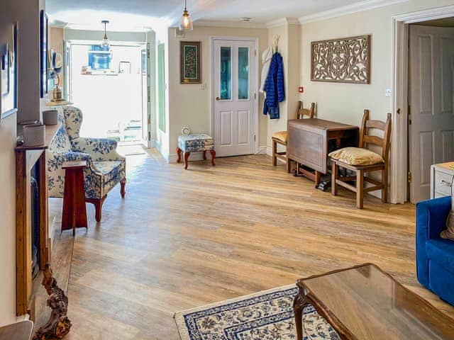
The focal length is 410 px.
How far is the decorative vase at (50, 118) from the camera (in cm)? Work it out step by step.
Opposite edges: (50, 109), (50, 125)
Actual size ≈ 12.1 cm
Apparent size = 125 - 109 = 16 px
Depth = focal length * actual size / apparent size = 410 * 12.1 / 16 = 310.1 cm
